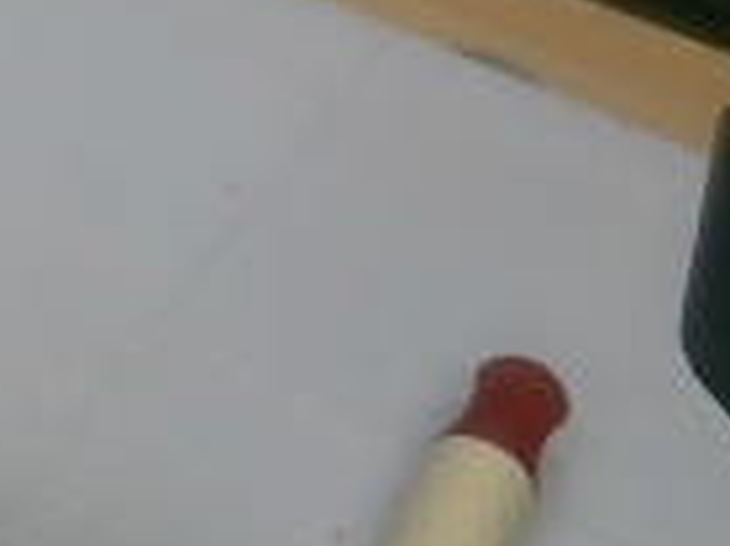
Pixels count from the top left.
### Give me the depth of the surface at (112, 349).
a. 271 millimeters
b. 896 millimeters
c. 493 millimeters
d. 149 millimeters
a.

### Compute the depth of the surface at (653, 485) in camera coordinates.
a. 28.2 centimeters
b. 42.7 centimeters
a.

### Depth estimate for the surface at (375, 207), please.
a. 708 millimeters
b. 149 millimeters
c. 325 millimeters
c.

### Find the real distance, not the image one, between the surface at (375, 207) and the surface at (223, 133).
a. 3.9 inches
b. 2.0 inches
b.

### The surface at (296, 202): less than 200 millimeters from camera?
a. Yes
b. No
b.

